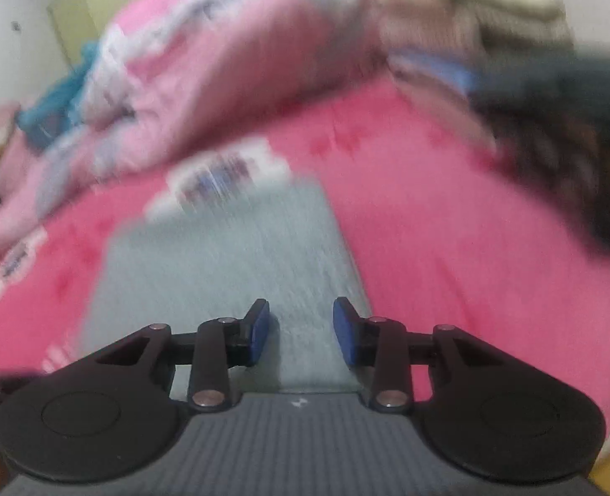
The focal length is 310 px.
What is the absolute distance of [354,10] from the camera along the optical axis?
1.699ft

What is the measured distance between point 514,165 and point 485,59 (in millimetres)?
131

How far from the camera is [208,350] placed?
0.078m

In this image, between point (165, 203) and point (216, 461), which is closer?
point (216, 461)

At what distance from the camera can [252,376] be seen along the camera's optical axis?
0.126m

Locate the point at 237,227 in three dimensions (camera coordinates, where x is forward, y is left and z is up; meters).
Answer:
(0.210, 0.046, 0.014)

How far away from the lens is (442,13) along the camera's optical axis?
0.268 m

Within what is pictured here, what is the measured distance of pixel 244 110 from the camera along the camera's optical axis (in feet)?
1.884

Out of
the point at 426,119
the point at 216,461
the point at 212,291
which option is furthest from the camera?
the point at 426,119

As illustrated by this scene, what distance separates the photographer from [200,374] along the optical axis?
65 millimetres

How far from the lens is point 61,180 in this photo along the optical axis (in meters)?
0.644

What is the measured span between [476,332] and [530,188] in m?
0.186

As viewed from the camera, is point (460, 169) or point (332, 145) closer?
point (460, 169)

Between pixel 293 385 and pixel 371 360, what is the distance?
0.142 feet

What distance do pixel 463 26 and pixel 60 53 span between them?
103.45 inches

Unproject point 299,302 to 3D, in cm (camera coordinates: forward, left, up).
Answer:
(15.6, 0.3, -2.8)

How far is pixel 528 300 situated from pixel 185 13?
2.751ft

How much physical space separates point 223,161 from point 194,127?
9.6 centimetres

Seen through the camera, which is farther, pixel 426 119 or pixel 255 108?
pixel 255 108

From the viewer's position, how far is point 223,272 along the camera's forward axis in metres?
0.183

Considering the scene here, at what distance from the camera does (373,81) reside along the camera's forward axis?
0.656m

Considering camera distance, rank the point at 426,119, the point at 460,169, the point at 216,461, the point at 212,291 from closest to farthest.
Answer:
the point at 216,461 → the point at 212,291 → the point at 460,169 → the point at 426,119

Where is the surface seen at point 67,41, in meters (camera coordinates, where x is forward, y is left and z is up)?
(1.420, 1.759, 1.505)
